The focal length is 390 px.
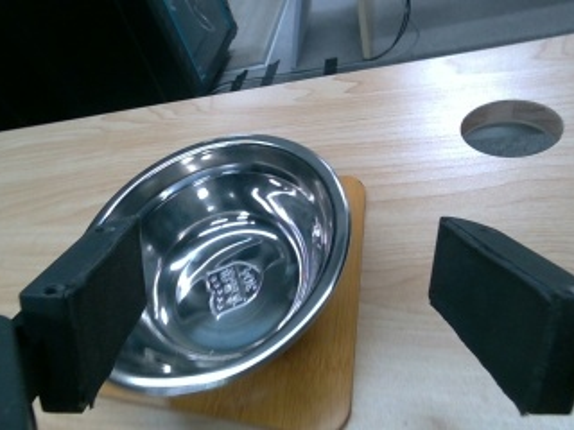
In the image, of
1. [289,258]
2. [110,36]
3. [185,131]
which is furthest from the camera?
[110,36]

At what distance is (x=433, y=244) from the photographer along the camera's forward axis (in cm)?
19.9

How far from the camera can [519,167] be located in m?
0.215

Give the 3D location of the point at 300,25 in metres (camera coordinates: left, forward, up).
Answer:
(-0.056, 1.703, 0.825)

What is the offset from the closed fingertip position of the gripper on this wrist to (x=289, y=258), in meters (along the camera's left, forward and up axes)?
(-0.001, 0.089, -0.016)

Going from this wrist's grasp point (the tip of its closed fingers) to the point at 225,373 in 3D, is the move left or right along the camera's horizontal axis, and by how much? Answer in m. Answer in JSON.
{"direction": "left", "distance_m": 0.021}

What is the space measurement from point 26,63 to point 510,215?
4.360 feet

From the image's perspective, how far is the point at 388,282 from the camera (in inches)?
7.60

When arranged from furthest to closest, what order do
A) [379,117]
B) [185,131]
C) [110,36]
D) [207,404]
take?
[110,36], [185,131], [379,117], [207,404]

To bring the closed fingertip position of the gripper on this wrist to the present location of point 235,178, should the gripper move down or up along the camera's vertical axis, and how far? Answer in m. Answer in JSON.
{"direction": "up", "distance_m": 0.027}

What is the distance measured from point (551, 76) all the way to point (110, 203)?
0.275 metres

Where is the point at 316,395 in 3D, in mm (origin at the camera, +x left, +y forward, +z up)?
(-12, 165, -76)

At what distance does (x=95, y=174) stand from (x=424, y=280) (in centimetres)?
27.2

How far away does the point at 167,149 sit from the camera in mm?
316

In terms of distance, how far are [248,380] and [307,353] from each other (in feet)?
0.097

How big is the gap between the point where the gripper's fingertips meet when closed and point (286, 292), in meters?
0.087

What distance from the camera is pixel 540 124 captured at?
241 millimetres

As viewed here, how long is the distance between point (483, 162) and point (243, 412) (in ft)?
0.592

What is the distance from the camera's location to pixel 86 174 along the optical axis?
1.068 ft

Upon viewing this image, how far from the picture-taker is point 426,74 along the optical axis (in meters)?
0.286

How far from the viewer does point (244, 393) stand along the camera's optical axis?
173 mm

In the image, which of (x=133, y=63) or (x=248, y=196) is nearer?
(x=248, y=196)

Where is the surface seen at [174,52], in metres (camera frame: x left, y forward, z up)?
(0.344, 1.165, 0.497)

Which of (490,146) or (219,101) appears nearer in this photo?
(490,146)

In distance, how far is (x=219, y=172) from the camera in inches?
8.59

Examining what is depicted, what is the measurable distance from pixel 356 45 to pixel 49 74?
110.8 cm

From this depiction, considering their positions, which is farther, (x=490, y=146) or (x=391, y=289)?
(x=490, y=146)
